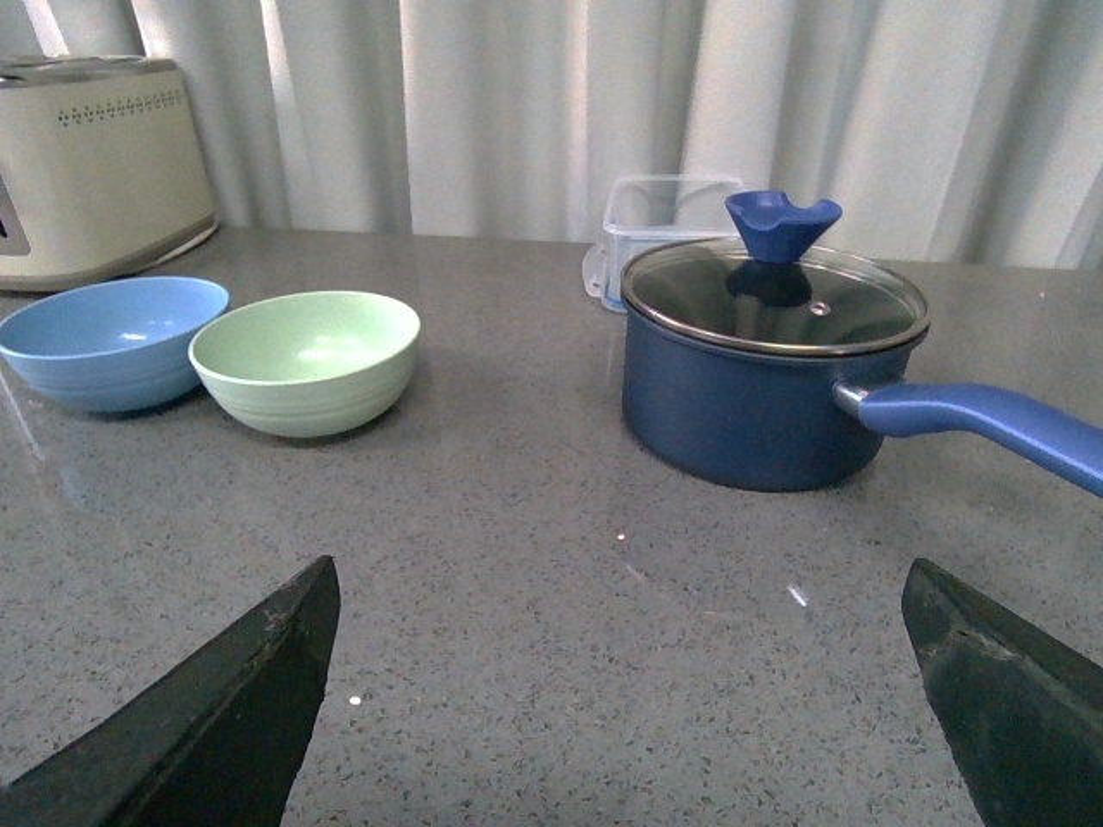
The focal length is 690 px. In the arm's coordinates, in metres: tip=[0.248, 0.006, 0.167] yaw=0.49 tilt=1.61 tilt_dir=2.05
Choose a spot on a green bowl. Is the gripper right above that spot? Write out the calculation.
Green bowl: at (300, 362)
Going straight down, the gripper lands: below the picture
Offset right in the picture ~ -0.185 m
Offset up in the picture ~ 0.361 m
Picture right, in the arm's axes = (cos(yaw), sin(yaw)) = (cos(0.49), sin(0.49)) = (0.882, 0.471)
Picture up, in the arm's axes = (-sin(yaw), cos(yaw)) = (-0.471, 0.882)
Move = offset right * picture right + offset up * picture up = -0.185 * (0.882, 0.471) + 0.361 * (-0.471, 0.882) = (-0.333, 0.231) m
Target = tip + move = (0.248, 0.006) + (-0.333, 0.231) = (-0.085, 0.237) m
Distance to move = sqrt((-0.333)**2 + 0.231**2) = 0.405 m
Lined up (within 0.02 m)? 0.405 >= 0.02, so no
